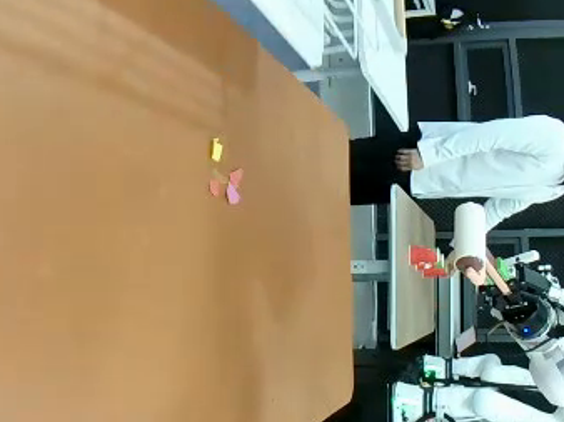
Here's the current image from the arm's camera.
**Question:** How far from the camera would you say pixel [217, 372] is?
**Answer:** 67.2cm.

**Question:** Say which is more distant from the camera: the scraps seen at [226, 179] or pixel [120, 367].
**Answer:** The scraps seen at [226, 179].

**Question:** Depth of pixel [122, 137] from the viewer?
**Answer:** 53.3cm.

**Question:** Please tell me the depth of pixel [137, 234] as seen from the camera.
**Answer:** 54.8cm.

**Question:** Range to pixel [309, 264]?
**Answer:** 100.5cm.

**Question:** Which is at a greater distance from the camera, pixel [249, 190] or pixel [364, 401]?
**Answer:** Pixel [364, 401].

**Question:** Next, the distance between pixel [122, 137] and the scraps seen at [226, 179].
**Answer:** 21.0cm.

